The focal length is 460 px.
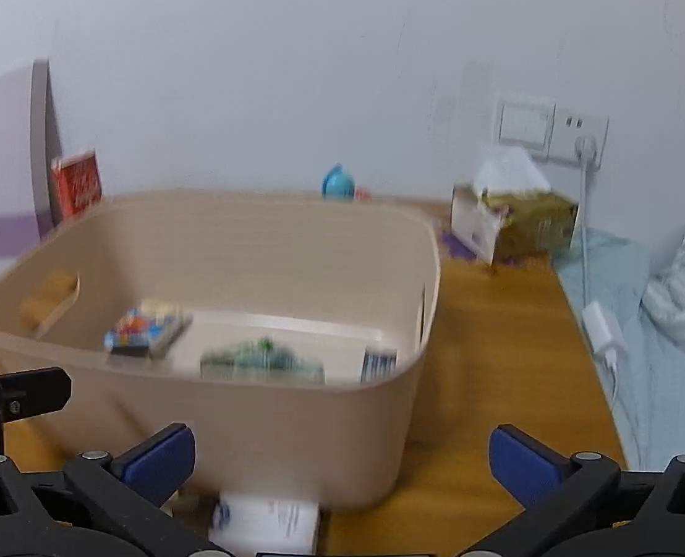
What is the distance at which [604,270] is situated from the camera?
1.908ft

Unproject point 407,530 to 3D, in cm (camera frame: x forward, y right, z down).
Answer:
(23.9, 3.8, 14.6)

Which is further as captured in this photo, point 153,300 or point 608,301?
point 608,301

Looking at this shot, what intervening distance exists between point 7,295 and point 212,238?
0.589ft

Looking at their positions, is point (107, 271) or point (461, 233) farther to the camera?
point (461, 233)

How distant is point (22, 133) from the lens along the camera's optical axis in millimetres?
680

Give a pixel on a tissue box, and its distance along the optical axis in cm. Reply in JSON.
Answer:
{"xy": [512, 222], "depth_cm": 49.4}

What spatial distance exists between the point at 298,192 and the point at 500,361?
46.5 cm

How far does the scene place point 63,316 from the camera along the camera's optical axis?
336mm

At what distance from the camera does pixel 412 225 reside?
33.3 cm

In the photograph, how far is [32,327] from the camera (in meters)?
0.422

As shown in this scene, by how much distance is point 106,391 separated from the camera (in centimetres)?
20.1

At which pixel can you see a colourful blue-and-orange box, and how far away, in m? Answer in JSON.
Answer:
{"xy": [145, 333], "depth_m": 0.367}

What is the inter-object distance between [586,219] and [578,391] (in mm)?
424

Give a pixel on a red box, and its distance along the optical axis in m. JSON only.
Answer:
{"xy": [76, 184], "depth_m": 0.544}

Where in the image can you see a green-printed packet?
(264,363)

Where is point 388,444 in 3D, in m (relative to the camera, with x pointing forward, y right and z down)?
(0.216, 0.023, 0.082)

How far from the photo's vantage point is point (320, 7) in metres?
0.586

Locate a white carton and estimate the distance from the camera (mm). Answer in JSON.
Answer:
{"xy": [266, 523], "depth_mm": 229}

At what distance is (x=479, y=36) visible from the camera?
1.860ft

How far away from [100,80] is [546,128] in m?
0.740

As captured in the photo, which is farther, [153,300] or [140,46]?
[140,46]
